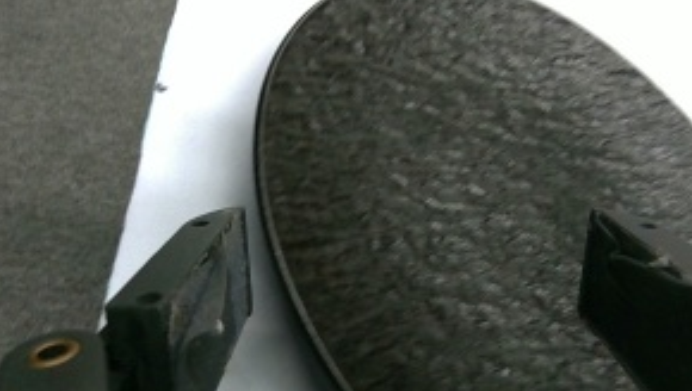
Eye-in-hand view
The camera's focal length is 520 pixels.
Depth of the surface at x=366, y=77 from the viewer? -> 179 millimetres
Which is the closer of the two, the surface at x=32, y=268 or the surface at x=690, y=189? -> The surface at x=690, y=189
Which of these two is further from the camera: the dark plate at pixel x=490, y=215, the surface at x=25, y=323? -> The surface at x=25, y=323
